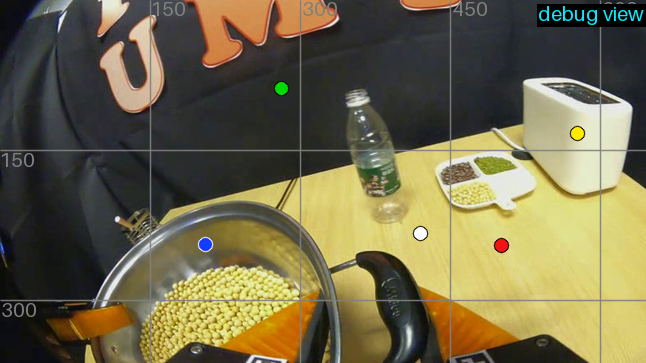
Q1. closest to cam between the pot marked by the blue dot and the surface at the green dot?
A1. the pot marked by the blue dot

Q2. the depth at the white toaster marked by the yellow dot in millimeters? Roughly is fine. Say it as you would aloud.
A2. two hundred twenty-nine millimetres

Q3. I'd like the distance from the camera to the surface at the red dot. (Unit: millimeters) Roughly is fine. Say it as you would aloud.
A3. two hundred eighty millimetres

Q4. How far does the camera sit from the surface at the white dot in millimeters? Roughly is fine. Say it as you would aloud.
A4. three hundred sixty-two millimetres

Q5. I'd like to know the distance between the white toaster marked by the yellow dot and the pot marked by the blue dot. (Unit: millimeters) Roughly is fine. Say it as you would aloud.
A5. four hundred ninety-three millimetres

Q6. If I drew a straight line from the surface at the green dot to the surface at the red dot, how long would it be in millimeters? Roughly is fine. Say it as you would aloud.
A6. five hundred eighty-seven millimetres

